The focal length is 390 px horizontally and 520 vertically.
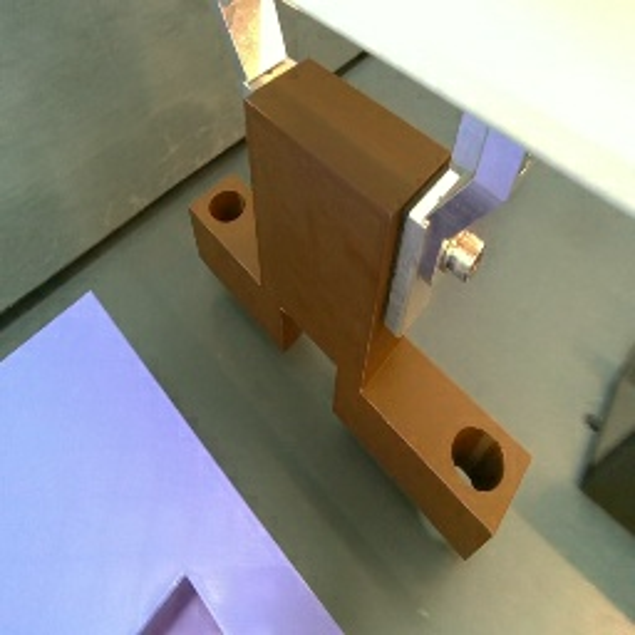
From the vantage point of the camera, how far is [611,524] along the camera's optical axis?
175 millimetres

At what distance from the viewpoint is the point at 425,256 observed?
0.394ft

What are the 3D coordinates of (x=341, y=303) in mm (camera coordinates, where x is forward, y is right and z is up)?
(147, 12, 5)

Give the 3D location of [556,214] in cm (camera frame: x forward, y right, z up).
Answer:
(27.4, 17.6, 5.7)

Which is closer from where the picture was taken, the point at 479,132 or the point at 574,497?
the point at 479,132

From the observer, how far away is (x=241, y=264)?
206mm

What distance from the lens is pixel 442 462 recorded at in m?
0.158

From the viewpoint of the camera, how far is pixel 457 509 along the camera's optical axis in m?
0.154

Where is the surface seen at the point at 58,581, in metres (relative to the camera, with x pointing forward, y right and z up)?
(0.113, -0.074, -0.058)

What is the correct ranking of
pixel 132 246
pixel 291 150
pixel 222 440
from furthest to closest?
pixel 132 246
pixel 222 440
pixel 291 150

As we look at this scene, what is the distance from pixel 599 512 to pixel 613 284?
122mm

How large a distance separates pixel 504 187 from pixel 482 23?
0.039 metres

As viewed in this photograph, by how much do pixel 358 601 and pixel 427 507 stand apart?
42 mm

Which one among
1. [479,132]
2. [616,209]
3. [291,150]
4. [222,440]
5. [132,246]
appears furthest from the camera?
[616,209]

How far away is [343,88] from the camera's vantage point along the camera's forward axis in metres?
0.142

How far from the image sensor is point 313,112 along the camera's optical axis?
0.439 feet

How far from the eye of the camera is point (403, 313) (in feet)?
0.446

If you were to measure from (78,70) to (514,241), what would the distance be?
0.292 metres

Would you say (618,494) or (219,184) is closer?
(618,494)

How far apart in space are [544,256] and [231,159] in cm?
22.9

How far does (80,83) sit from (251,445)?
0.199 m

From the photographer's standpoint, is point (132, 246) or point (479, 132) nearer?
point (479, 132)

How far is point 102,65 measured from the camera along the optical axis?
245 millimetres
